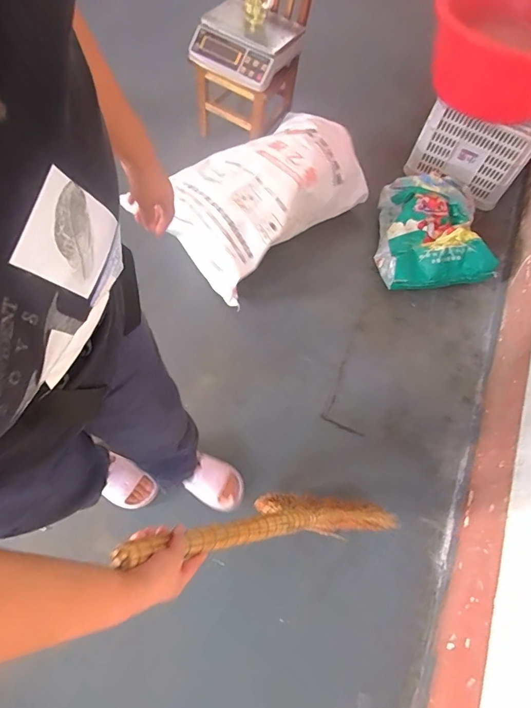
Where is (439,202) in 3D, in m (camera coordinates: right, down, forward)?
(0.646, -0.560, 1.498)

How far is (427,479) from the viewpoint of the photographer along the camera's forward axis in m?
1.18

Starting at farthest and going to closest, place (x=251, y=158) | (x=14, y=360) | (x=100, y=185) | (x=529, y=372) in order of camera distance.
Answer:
(x=251, y=158)
(x=529, y=372)
(x=100, y=185)
(x=14, y=360)

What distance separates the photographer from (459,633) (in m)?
0.92

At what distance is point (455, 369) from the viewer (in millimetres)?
1404

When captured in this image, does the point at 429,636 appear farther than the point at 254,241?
No

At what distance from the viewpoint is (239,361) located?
51.59 inches

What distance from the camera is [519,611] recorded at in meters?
0.80

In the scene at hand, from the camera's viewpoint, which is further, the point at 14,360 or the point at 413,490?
the point at 413,490

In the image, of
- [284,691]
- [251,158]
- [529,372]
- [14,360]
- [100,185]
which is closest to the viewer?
[14,360]

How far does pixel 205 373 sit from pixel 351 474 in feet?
1.72

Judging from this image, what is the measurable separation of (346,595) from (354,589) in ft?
0.09

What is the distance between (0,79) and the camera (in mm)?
171

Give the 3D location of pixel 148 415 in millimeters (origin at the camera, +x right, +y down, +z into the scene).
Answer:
(-189, 99, 650)

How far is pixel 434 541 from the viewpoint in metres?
1.12

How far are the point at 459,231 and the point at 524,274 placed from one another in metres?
0.28

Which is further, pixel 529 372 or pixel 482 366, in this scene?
pixel 482 366

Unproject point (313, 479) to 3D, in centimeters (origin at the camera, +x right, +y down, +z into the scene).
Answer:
(13.3, 35.0, 113.0)

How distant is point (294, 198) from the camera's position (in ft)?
4.35

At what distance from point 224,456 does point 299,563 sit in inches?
13.72

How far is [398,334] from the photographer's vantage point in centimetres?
145.2

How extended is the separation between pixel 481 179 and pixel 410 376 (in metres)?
1.00

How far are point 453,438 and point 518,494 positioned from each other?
353 mm
